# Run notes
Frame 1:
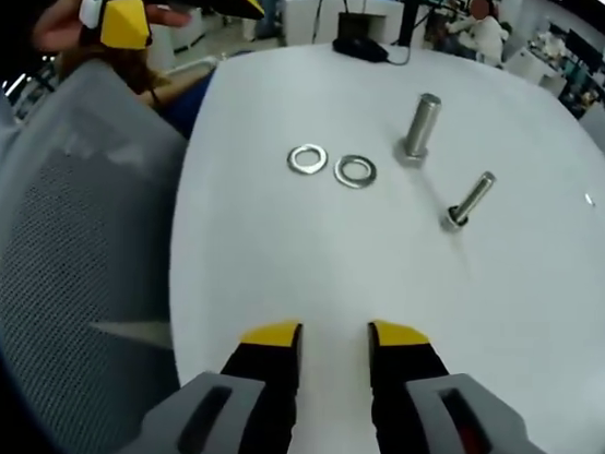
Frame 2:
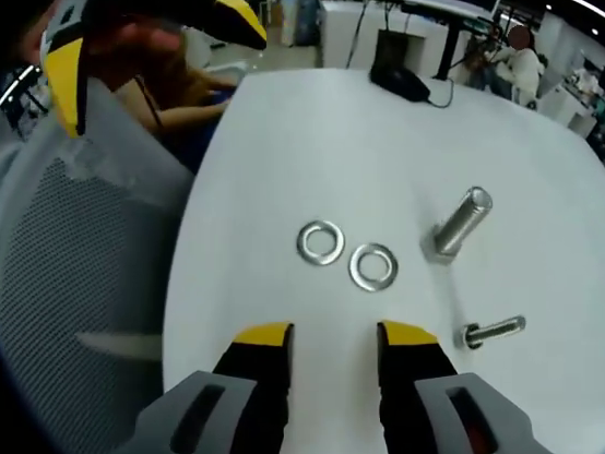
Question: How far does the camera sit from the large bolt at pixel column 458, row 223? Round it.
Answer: 12 centimetres.

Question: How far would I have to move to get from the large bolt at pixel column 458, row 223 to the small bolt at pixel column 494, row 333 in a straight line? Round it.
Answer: 8 centimetres.

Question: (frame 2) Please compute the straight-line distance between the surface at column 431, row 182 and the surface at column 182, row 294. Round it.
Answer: 25 centimetres.

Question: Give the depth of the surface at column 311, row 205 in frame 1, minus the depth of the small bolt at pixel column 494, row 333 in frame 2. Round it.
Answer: 9 centimetres.

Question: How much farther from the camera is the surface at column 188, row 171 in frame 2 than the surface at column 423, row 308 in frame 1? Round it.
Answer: 11 centimetres.

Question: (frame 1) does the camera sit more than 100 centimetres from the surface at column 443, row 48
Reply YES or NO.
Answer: YES.

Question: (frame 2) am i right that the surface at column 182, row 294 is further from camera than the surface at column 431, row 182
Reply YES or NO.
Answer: NO.

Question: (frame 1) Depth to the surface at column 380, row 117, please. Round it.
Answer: 23 centimetres.

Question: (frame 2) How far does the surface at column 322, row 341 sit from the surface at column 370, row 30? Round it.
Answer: 208 centimetres.

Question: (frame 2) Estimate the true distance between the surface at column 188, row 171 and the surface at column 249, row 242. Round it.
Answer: 14 centimetres.

